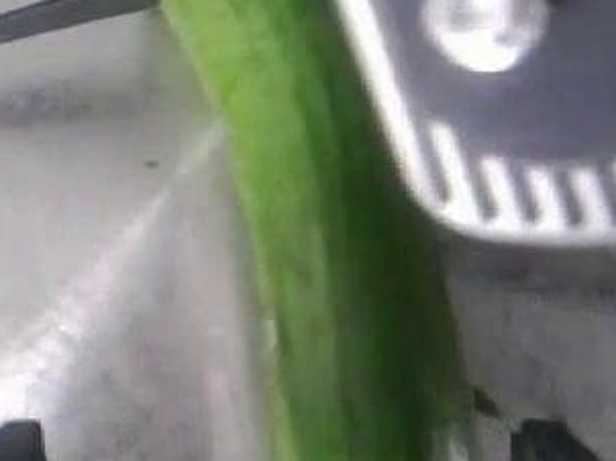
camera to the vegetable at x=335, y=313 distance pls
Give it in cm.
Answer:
Depth: 12.2 cm.
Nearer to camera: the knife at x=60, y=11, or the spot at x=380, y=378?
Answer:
the spot at x=380, y=378
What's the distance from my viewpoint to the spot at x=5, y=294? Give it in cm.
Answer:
Its depth is about 14.9 cm.
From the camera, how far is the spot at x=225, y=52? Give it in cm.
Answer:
Maybe 13.4 cm.
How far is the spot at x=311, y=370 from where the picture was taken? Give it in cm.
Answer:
12.2 cm or so.
